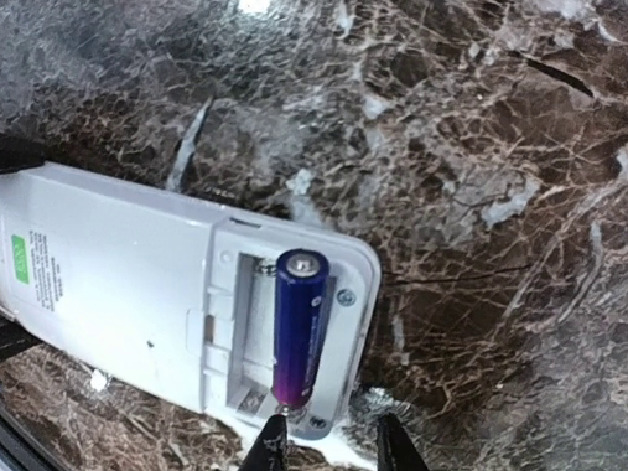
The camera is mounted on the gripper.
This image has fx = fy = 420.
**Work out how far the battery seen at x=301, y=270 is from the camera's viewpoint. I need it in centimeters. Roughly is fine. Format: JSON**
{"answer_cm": 8}

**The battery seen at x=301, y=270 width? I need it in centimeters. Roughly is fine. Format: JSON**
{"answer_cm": 1}

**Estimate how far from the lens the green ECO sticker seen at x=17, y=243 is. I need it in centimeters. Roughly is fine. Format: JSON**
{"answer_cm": 10}

